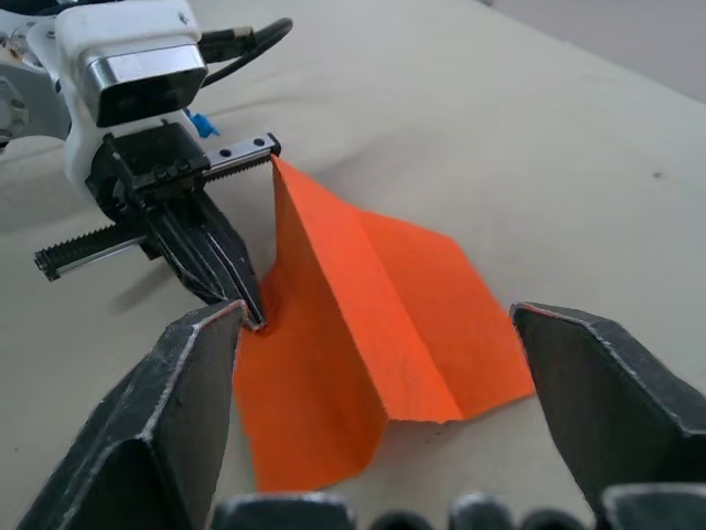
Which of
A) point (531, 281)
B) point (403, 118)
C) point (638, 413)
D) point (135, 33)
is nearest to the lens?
point (638, 413)

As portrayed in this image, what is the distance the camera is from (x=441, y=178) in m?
0.238

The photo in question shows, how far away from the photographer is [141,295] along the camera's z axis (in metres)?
0.220

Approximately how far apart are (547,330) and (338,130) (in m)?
0.221

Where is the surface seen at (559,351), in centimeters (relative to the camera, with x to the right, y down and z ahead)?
(4.0, 1.8, 8.4)

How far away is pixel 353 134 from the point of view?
10.86 inches

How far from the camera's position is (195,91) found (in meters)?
0.168

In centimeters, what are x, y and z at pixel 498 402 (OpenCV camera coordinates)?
(5.1, 5.1, 15.5)

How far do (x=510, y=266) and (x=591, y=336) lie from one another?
127mm

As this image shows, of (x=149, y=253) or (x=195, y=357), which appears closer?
(x=195, y=357)

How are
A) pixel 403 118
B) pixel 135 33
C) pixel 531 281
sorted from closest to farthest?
1. pixel 135 33
2. pixel 531 281
3. pixel 403 118

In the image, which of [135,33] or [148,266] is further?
[148,266]

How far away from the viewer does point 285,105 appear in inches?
12.09

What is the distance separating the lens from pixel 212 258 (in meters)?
0.181

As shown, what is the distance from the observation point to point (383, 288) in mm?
168

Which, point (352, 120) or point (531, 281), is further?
point (352, 120)

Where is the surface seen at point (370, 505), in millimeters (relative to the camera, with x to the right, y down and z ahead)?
(5, 81, 143)

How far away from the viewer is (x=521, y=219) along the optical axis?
212 mm

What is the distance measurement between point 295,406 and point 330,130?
18.5 cm

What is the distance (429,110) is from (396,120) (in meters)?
0.023

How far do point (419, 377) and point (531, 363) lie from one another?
5.4 centimetres

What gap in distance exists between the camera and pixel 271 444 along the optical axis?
151 millimetres

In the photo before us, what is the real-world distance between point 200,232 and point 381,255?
0.078 m
